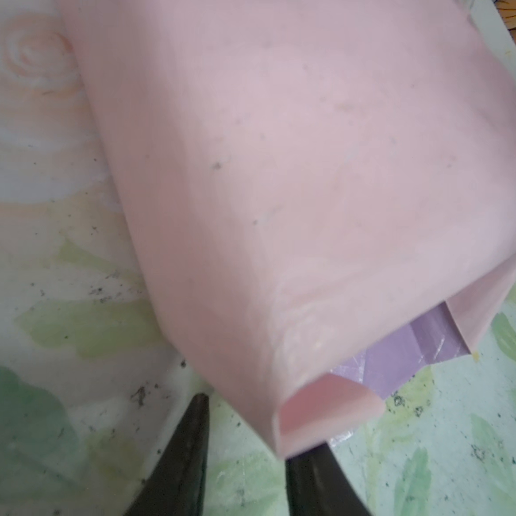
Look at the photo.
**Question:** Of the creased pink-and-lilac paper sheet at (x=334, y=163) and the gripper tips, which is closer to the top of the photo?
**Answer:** The creased pink-and-lilac paper sheet at (x=334, y=163)

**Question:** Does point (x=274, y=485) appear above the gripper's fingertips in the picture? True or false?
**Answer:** False

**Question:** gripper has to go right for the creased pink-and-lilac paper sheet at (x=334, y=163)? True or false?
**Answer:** True

